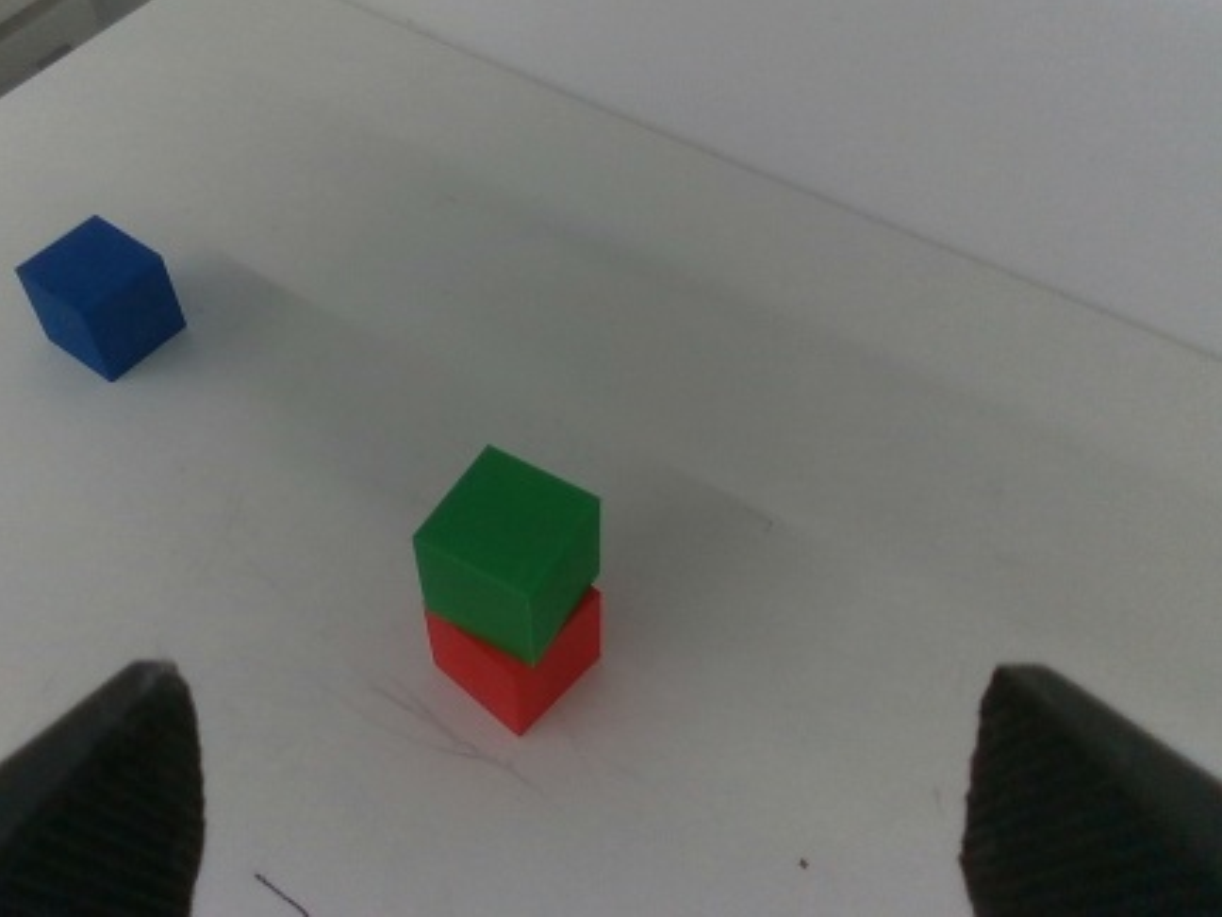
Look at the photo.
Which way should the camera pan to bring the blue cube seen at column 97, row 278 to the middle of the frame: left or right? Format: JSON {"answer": "left"}
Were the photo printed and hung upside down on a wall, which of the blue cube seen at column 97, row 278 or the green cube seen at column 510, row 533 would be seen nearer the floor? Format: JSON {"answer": "the blue cube"}
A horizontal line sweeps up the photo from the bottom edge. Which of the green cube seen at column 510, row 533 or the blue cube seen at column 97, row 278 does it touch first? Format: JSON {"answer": "the green cube"}
